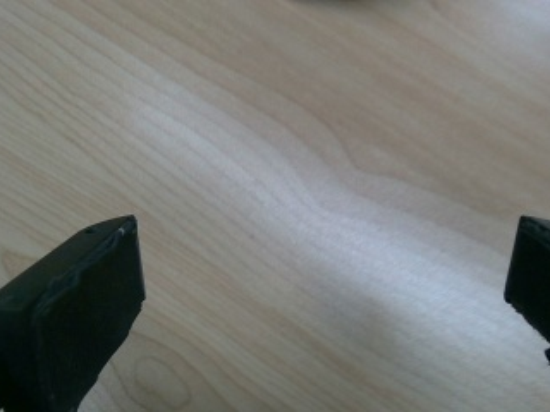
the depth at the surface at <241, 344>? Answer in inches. 6.0 in.
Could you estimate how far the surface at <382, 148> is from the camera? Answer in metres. 0.176 m.
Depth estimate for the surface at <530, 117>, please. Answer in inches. 7.0 in.
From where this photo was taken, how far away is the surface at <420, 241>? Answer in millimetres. 161 mm.
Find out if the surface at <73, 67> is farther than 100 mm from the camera Yes.
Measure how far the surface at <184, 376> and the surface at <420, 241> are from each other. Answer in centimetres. 11.3 cm.
